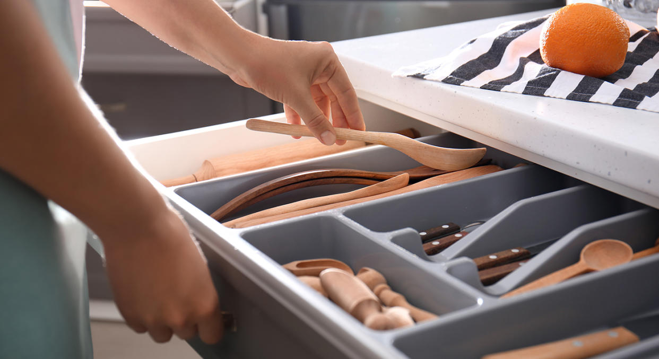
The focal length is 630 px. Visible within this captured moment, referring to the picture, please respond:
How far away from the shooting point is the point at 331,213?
2.24ft

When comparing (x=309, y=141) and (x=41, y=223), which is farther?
(x=309, y=141)

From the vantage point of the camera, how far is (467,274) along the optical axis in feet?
1.92

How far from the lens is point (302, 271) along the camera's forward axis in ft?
2.01

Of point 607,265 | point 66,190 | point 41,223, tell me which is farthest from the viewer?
point 607,265

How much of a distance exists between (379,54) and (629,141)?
0.46 m

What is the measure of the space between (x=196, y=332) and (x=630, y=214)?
45 centimetres

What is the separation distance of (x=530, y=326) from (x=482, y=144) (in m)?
0.50

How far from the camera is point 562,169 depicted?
70cm

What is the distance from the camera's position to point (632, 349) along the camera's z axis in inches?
16.8

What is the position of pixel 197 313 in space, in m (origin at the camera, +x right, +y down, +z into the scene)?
(-0.10, 0.10, 0.49)

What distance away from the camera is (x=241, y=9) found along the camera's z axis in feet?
7.10

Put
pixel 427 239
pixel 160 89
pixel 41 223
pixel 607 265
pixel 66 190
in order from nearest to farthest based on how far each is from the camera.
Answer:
pixel 66 190 < pixel 41 223 < pixel 607 265 < pixel 427 239 < pixel 160 89

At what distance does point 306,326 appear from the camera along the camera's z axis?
49cm

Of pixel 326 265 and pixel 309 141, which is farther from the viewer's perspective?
pixel 309 141

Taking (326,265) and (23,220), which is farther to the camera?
(326,265)

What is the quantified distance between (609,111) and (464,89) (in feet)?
0.58

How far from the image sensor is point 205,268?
0.49m

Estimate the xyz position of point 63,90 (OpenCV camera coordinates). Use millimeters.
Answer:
(-167, -56, 398)

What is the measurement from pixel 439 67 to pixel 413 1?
1.37 metres

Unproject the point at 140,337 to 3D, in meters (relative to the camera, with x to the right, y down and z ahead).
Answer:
(-0.52, 0.44, 1.76)

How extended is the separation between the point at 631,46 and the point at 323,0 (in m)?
1.45

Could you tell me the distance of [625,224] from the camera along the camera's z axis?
647 millimetres
